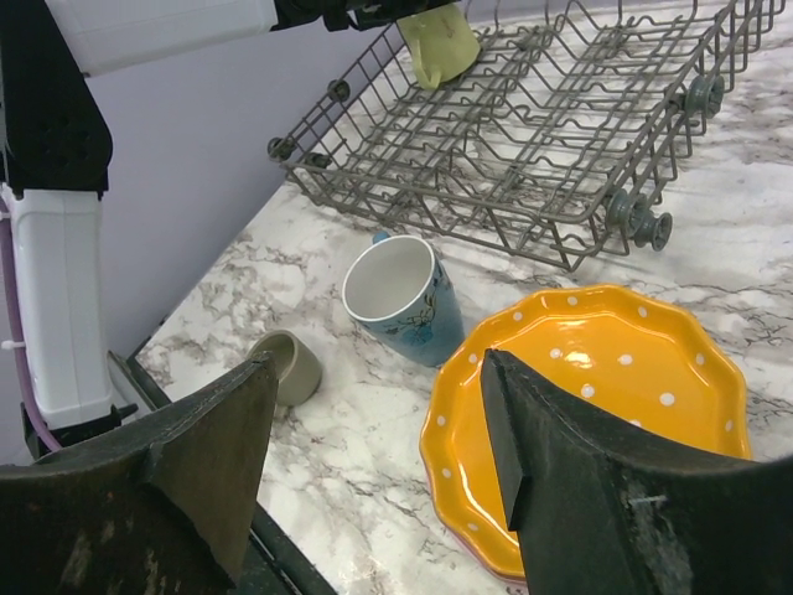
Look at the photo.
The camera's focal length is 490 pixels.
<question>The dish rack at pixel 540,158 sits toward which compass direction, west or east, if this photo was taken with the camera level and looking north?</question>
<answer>east</answer>
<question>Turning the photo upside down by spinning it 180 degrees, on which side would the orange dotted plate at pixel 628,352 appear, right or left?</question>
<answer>left</answer>
